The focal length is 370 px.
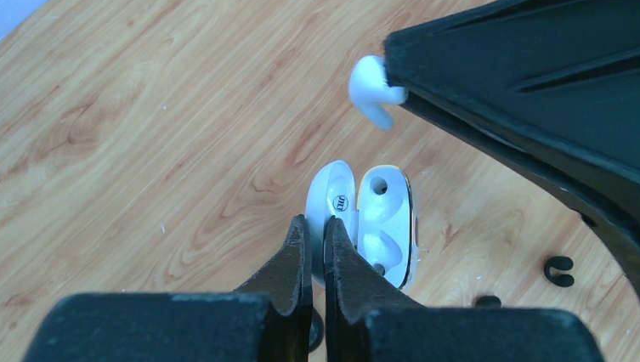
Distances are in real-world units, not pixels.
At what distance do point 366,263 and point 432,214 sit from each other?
260 millimetres

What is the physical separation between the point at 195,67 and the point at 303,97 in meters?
0.12

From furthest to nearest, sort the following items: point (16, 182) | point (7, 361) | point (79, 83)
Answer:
point (79, 83), point (16, 182), point (7, 361)

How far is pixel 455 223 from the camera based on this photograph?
0.34 meters

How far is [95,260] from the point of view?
1.129 ft

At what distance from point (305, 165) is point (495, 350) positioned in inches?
12.98

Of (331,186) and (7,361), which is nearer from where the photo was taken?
(331,186)

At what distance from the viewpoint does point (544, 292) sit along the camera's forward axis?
0.32 m

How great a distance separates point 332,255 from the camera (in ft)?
0.34

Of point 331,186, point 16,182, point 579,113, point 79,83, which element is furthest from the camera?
point 79,83

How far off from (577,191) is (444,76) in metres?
0.05

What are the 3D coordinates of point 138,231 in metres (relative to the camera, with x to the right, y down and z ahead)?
(-0.173, 0.048, 0.349)

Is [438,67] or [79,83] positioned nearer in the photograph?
[438,67]

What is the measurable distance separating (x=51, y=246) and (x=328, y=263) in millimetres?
362

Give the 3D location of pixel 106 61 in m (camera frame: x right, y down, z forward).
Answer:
(-0.230, -0.129, 0.396)

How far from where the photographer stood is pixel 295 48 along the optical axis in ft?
1.28

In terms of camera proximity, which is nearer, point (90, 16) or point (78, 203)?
point (78, 203)

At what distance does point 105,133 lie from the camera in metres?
0.38

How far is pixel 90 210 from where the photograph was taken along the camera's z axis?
0.36 metres

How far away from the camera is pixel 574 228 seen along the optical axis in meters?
0.33

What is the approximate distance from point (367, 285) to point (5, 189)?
431mm

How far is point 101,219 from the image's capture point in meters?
0.35

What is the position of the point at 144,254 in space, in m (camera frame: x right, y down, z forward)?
(-0.164, 0.069, 0.343)
